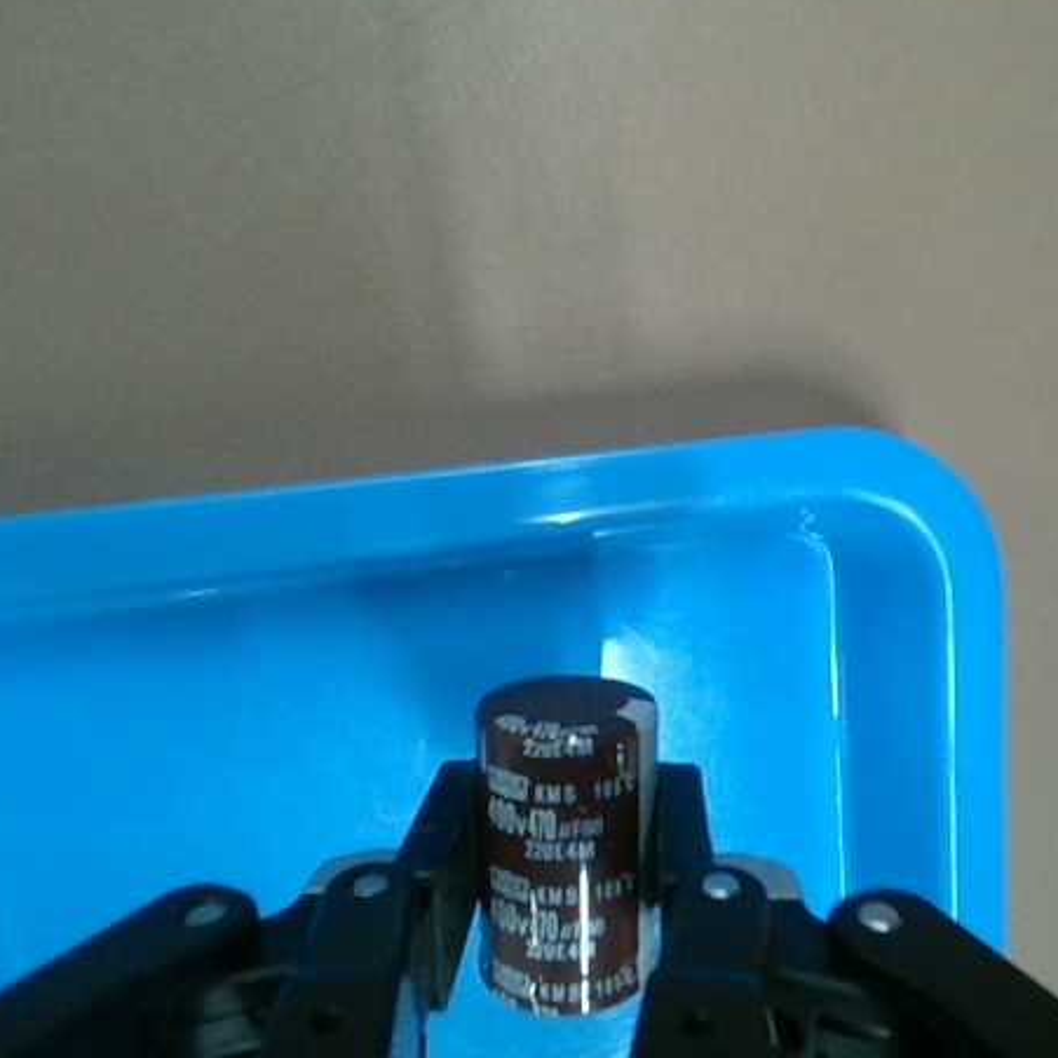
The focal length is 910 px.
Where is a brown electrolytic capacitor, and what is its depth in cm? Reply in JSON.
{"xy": [564, 843], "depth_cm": 13.3}
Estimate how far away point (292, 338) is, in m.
0.176
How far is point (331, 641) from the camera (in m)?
0.187
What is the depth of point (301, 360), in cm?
17.7
